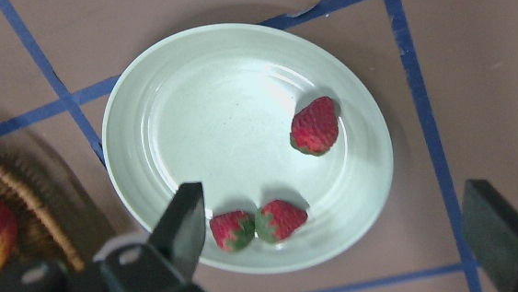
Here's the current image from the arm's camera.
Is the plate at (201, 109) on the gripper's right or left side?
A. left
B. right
A
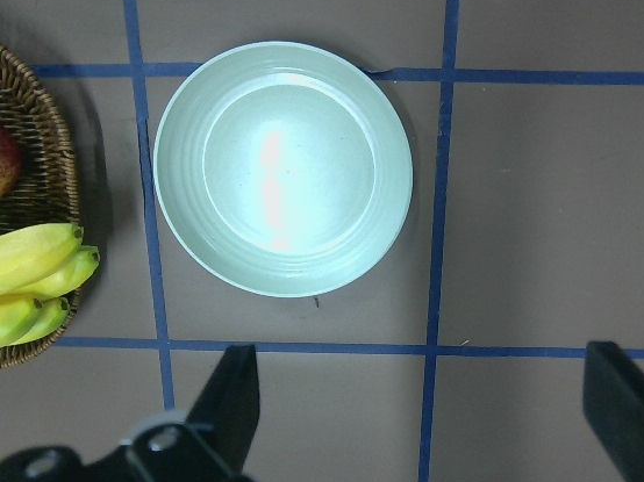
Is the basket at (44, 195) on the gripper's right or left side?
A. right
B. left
B
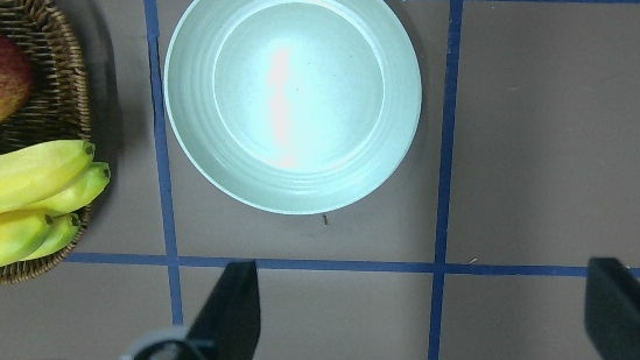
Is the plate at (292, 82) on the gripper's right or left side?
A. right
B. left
B
